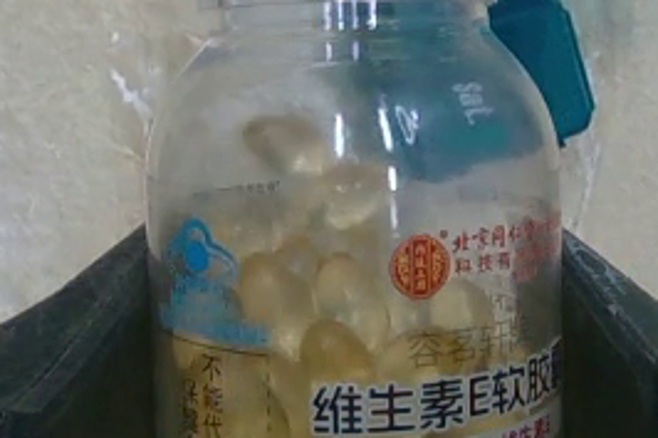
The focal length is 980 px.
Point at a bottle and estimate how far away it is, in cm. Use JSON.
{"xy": [354, 159], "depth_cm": 10.0}
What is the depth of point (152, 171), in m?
0.115
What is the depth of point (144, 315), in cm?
11.2
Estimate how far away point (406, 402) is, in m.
0.097
